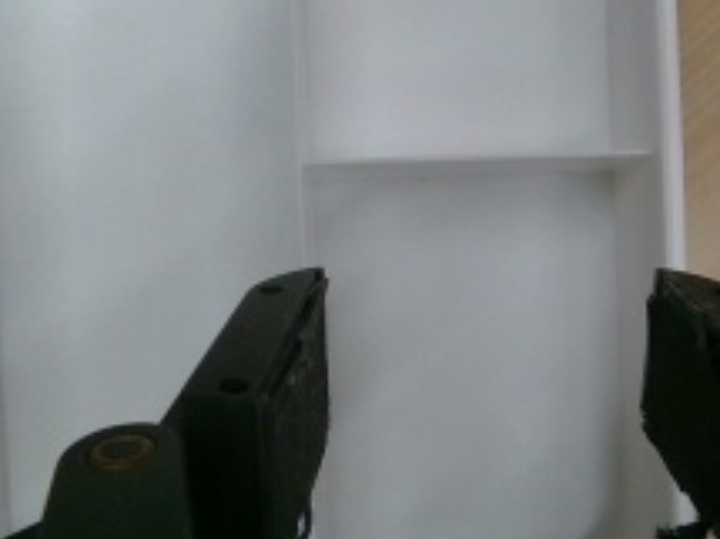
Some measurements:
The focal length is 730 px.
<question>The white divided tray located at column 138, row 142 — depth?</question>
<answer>About 18 cm</answer>
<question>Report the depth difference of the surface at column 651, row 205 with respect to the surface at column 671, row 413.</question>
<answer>About 6 cm</answer>
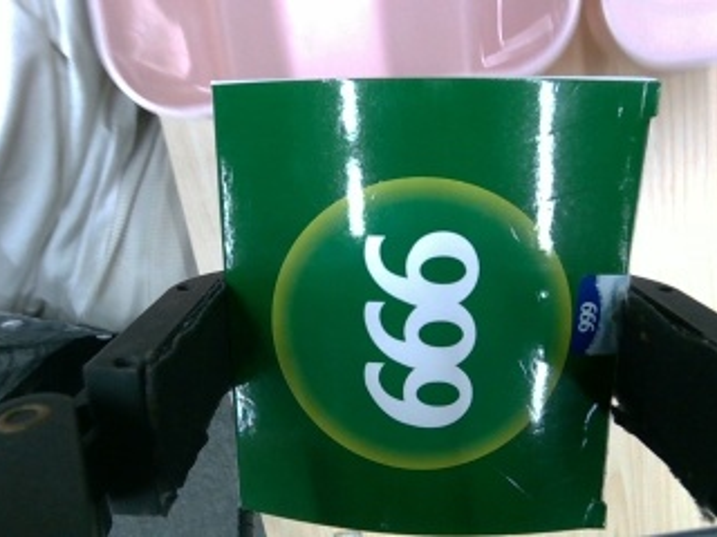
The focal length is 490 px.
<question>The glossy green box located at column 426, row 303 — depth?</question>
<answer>About 8 cm</answer>
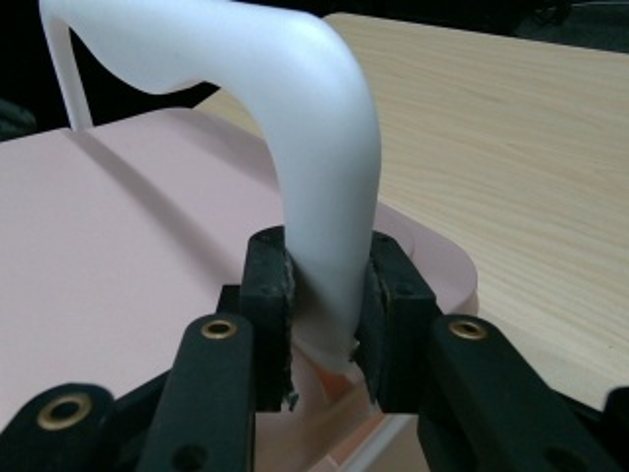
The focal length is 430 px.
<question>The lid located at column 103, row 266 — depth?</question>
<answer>About 16 cm</answer>
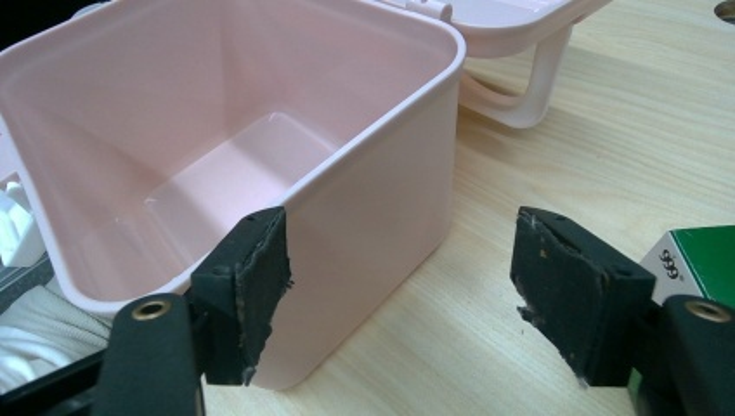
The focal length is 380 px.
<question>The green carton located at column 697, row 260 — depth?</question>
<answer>About 13 cm</answer>
